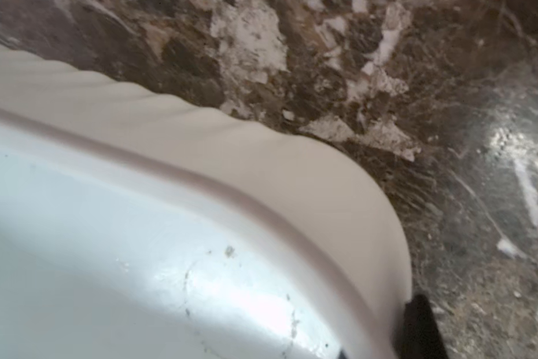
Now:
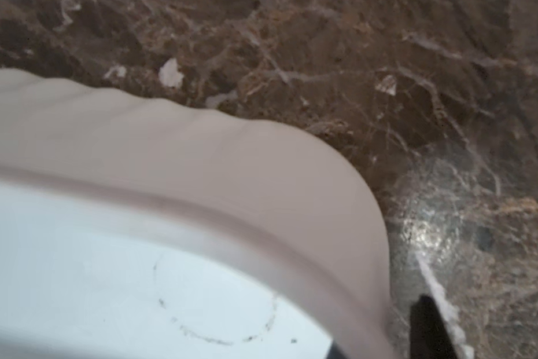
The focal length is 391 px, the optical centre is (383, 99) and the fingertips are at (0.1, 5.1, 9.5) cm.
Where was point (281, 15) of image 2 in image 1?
out of view
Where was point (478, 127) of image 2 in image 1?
out of view
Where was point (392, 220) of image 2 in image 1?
[491, 113]
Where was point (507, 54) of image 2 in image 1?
out of view
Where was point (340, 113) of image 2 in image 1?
out of view
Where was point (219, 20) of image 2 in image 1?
out of view
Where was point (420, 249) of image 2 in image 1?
[518, 148]
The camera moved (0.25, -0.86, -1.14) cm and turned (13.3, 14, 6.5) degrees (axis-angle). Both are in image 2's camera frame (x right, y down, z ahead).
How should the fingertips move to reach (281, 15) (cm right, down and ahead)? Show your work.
In image 1: out of view, so can't triangulate
Depth by eye ≈ 12.1 cm
Right of the camera ≈ -3.2 cm
Down from the camera ≈ -2.4 cm
Offset = (right, down, depth) - fingertips = (-3.2, -2.4, 12.1) - (0.1, 5.1, 9.5) = (-3.3, -7.5, 2.6) cm
Is that point where the fingertips would close? no
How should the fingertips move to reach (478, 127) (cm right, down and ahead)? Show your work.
In image 1: out of view, so can't triangulate
Depth by eye ≈ 12.5 cm
Right of the camera = (x - centre x) × depth / focal length = (478 - 383) × 12.5 / 391 = 3.0 cm
Down from the camera = (y - centre y) × depth / focal length = (127 - 99) × 12.5 / 391 = 0.9 cm
Offset = (right, down, depth) - fingertips = (3.0, 0.9, 12.5) - (0.1, 5.1, 9.5) = (2.9, -4.2, 3.0) cm
Is that point where the fingertips would close? no
